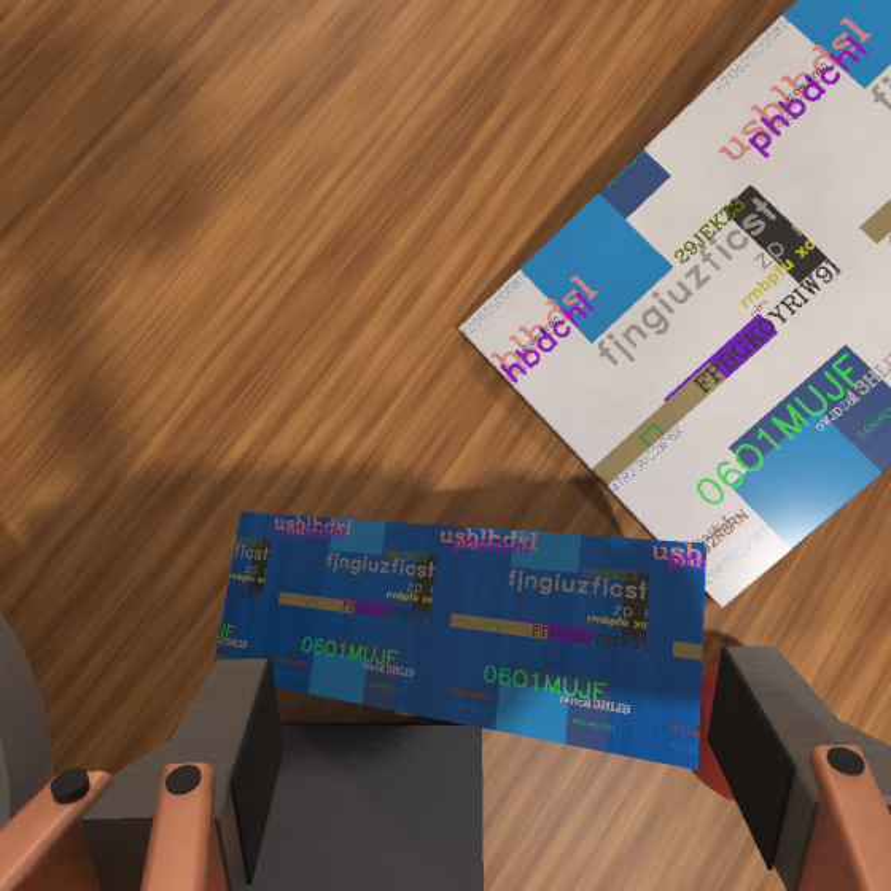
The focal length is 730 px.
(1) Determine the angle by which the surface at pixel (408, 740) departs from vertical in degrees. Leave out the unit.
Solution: 90
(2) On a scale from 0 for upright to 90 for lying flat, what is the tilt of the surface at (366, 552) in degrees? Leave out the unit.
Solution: 64
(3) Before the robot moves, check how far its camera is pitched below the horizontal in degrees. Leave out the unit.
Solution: 78
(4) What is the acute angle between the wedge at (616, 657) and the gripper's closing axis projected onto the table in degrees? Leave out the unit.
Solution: 8
